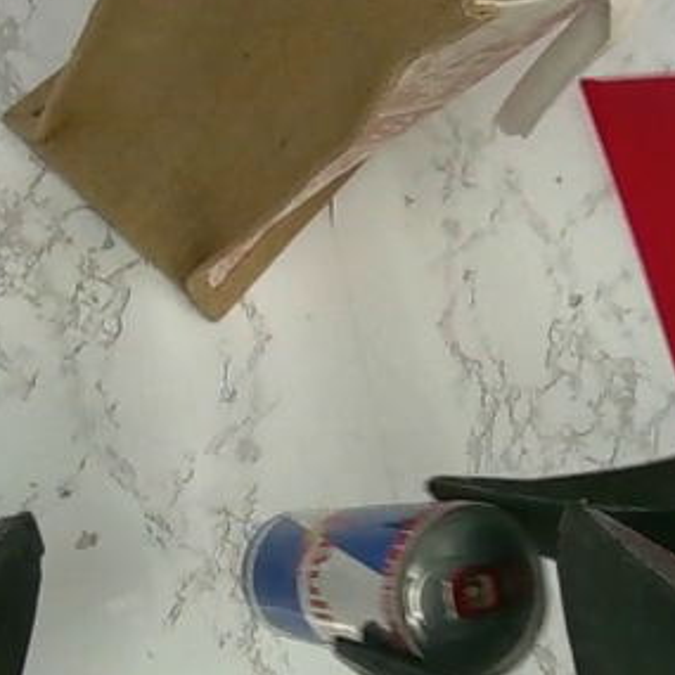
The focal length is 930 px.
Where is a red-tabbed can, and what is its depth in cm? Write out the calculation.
Pixel: (446, 576)
Endpoints: (382, 639), (414, 505)
Apparent size = √((414 - 382)² + (639 - 505)²) = 138 px
Actual size ≈ 4.0 cm
Distance from the camera = focal length · actual size / apparent size = 930 · 4.0 / 138 = 27.0 cm
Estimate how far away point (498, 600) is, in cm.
26.8
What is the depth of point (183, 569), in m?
0.451
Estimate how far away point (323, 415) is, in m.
0.498
